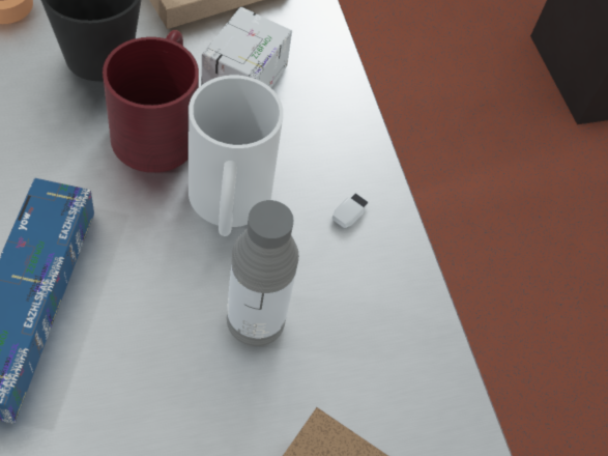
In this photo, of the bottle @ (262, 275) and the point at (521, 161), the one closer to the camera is the bottle @ (262, 275).
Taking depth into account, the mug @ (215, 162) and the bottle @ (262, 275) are 116 mm apart.
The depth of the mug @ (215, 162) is 666 mm.
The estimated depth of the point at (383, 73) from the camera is 2096 mm.
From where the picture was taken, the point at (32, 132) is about 769 mm away.
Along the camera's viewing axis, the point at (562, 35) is 2069 mm out.
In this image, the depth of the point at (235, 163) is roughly 662 mm.
